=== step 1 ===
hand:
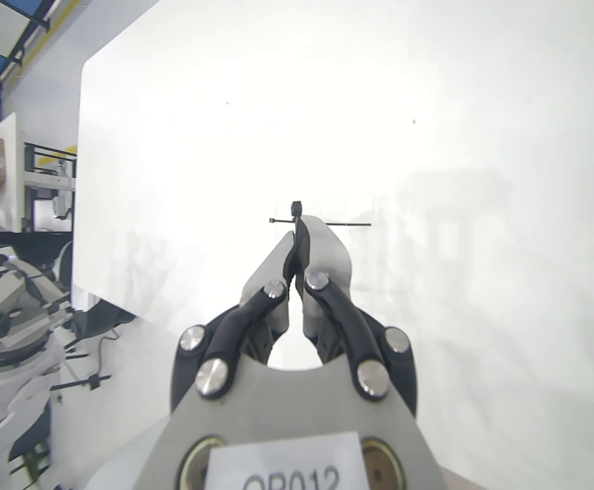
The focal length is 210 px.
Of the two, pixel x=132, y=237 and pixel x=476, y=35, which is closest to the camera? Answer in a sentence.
Weighing pixel x=132, y=237 against pixel x=476, y=35 for camera distance, the nearer is pixel x=476, y=35.
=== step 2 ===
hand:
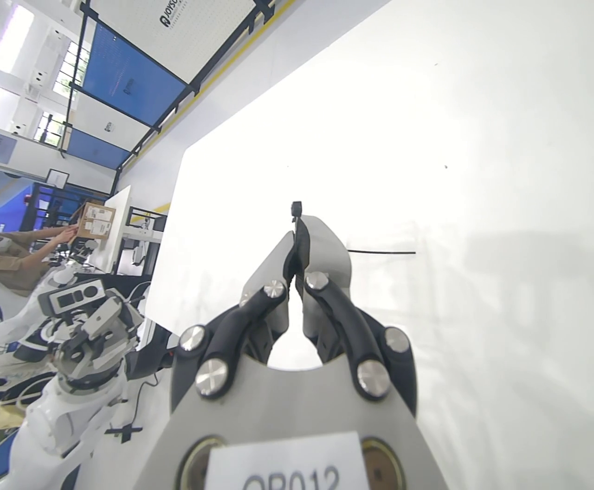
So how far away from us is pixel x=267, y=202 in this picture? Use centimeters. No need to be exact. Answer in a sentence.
From the viewpoint of this photo, pixel x=267, y=202 is 41 cm away.
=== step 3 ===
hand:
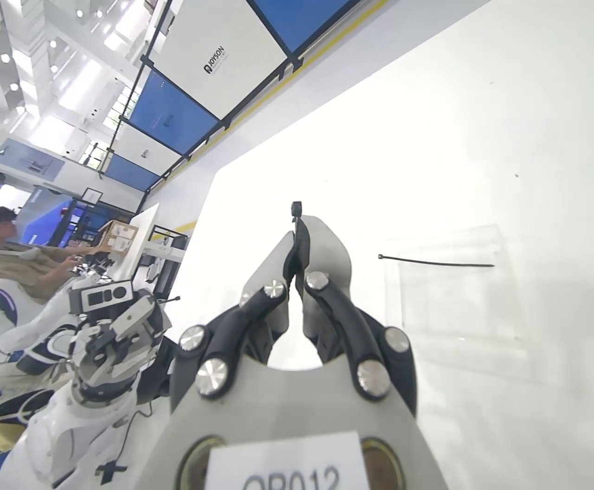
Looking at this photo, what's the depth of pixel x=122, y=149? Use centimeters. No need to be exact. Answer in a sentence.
The camera sees pixel x=122, y=149 at a depth of 349 cm.
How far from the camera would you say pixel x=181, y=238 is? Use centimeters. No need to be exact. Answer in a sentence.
The camera sees pixel x=181, y=238 at a depth of 243 cm.
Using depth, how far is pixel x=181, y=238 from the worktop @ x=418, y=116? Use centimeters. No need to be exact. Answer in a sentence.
The straight-line distance between pixel x=181, y=238 and the worktop @ x=418, y=116 is 272 cm.
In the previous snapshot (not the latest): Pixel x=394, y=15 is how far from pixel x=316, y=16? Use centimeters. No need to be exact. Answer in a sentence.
From pixel x=316, y=16 to pixel x=394, y=15 it is 181 cm.
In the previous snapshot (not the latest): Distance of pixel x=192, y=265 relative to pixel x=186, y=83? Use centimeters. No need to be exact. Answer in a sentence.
As the crow flies, pixel x=186, y=83 to pixel x=192, y=265 is 308 cm.
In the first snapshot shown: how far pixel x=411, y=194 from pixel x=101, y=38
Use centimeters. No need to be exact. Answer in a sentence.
The distance from pixel x=411, y=194 to pixel x=101, y=38 is 295 cm.
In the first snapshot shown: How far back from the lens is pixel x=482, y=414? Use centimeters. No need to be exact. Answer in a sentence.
The z-distance from the camera to pixel x=482, y=414 is 16 cm.
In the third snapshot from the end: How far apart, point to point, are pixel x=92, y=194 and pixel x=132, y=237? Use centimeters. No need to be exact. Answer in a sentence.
The direct distance between pixel x=92, y=194 and pixel x=132, y=237 works out to 18 cm.
